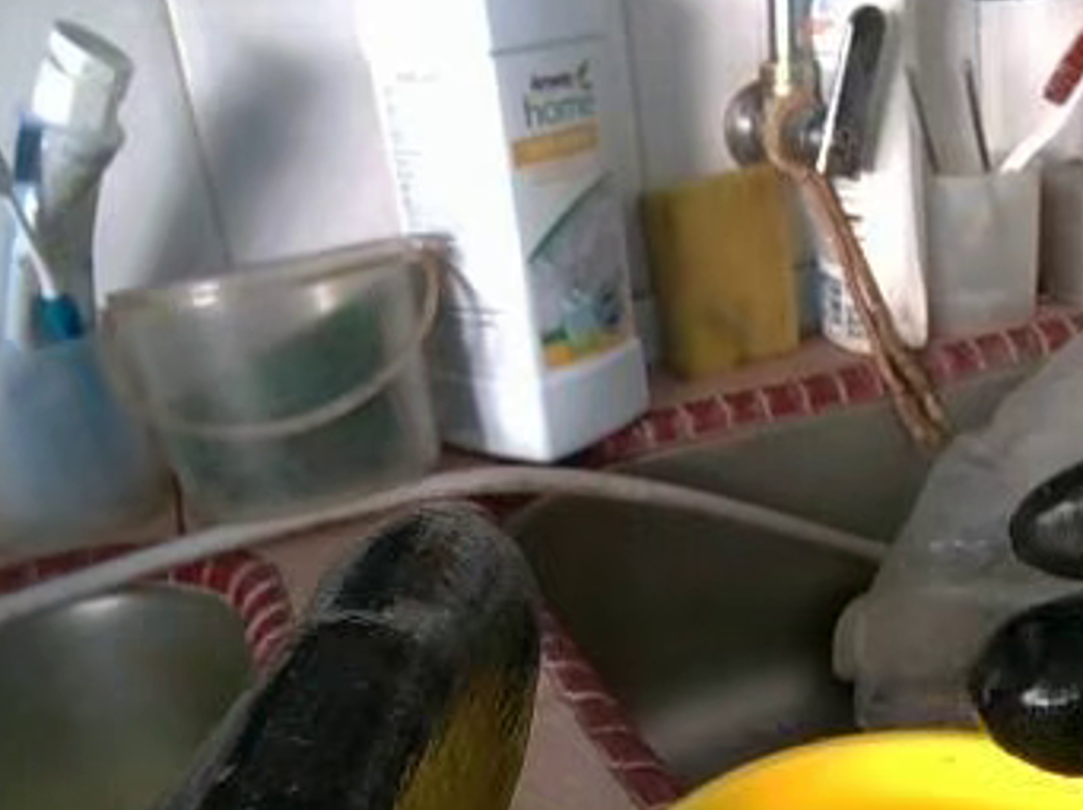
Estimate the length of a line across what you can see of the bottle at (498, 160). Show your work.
True span ≈ 8.3 cm
Opposite edges: (394, 172), (602, 150)
Span in pixels = sqrt((602 - 394)^2 + (172 - 150)^2) = 209 px
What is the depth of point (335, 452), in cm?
46.6
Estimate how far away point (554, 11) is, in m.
0.48
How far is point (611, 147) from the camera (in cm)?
51.6
